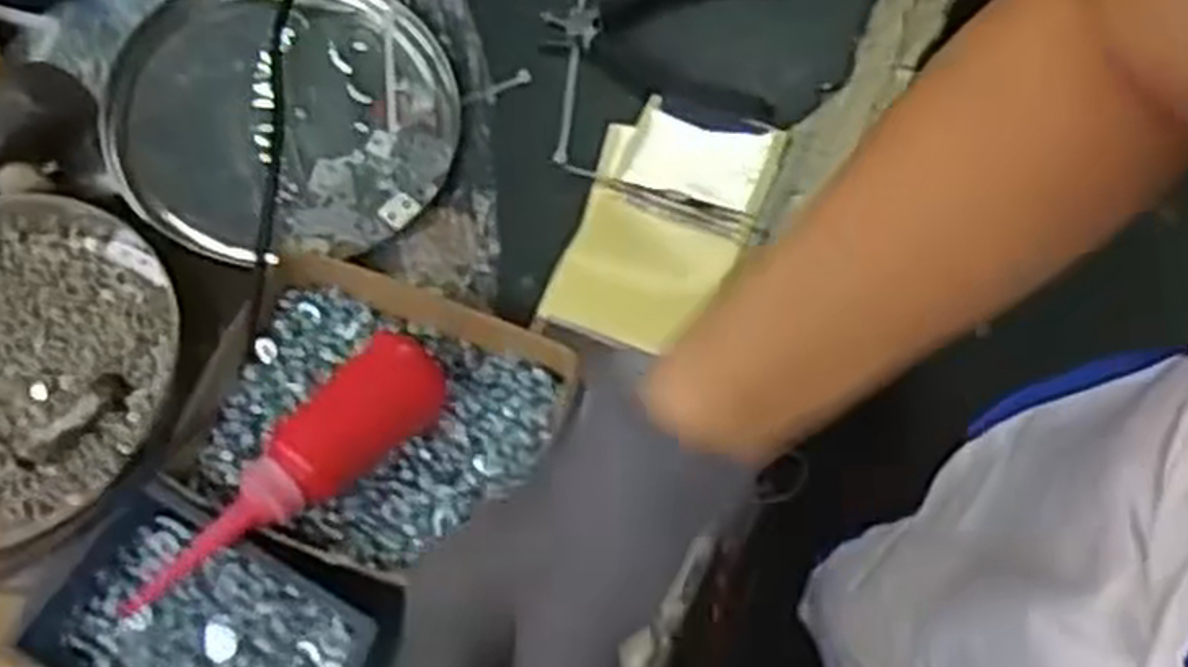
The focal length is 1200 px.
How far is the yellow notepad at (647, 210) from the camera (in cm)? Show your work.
Opposite edges: (701, 125), (613, 348)
Actual size ≈ 13.8 cm
Size in pixels = √((701 − 613)² + (348 − 125)²) = 240 px
Distance = focal length × actual size / size in pixels = 1200 × 13.8 / 240 = 69.0 cm
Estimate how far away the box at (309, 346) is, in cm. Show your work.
Opposite edges: (221, 340), (526, 471)
Actual size ≈ 16.5 cm
Size in pixels = √((526 − 221)² + (471 − 340)²) = 332 px
Distance = focal length × actual size / size in pixels = 1200 × 16.5 / 332 = 59.6 cm
